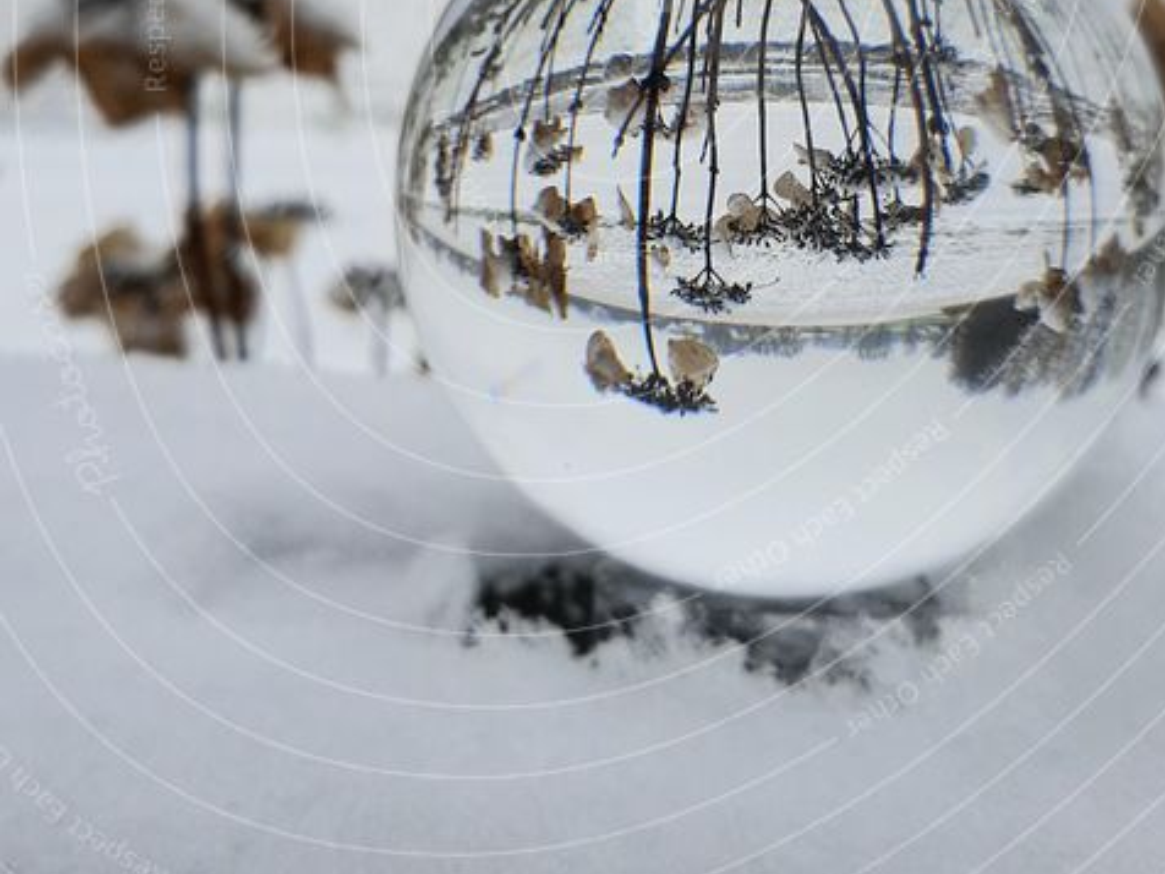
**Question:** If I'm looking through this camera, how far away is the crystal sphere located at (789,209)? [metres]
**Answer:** around 0.261 metres

